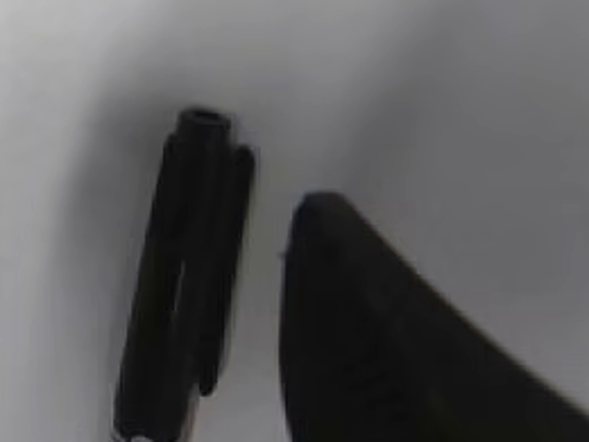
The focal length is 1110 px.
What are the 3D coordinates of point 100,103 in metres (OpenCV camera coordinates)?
(-0.027, -0.016, 0.157)

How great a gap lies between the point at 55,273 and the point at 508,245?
0.215 feet

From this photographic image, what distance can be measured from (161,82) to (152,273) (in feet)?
0.088

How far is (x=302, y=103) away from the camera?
6.23 inches

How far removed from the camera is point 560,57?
15.7cm

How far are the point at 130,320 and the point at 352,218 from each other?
5.8 centimetres

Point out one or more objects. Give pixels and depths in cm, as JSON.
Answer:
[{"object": "pen", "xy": [173, 343], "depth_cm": 16.1}]

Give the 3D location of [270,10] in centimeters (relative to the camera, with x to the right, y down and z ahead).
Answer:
(-0.3, -2.9, 15.3)

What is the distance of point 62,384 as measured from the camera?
0.564 feet

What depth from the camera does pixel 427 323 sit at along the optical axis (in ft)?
0.315

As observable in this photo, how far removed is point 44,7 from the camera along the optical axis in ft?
0.498

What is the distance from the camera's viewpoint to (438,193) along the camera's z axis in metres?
0.164

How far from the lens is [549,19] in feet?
0.509

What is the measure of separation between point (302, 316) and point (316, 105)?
0.171 feet

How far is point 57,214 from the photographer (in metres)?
0.163
